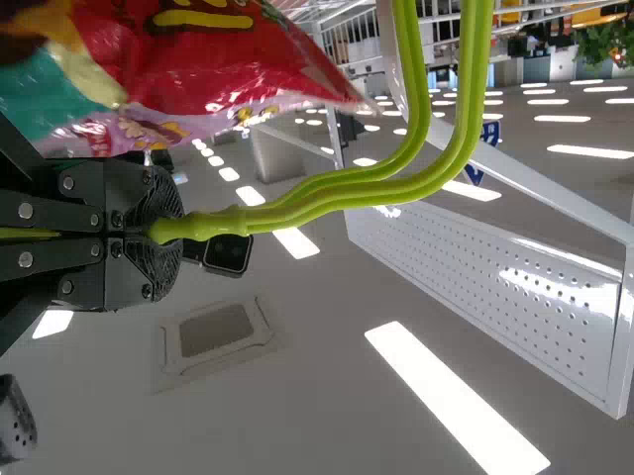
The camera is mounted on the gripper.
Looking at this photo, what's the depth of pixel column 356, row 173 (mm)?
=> 159 millimetres
